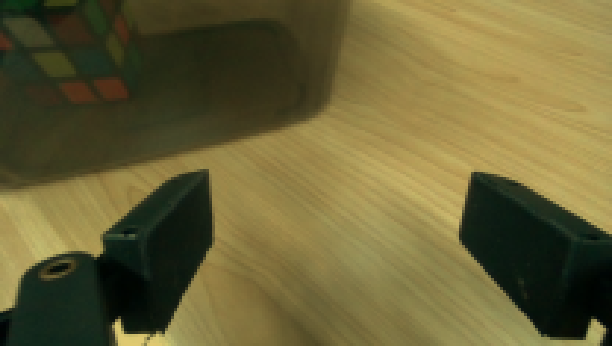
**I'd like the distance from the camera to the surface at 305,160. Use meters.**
~0.169 metres

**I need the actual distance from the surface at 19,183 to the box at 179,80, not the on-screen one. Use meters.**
~0.103 metres

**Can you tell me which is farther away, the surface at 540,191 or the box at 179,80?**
The box at 179,80

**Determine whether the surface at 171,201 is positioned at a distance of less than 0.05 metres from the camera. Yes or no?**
No

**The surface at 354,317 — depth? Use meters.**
~0.124 metres

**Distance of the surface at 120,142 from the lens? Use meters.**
~0.173 metres

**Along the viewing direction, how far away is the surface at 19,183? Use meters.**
~0.156 metres

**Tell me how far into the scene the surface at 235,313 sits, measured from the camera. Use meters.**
~0.123 metres

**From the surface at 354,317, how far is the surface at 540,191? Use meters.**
~0.119 metres

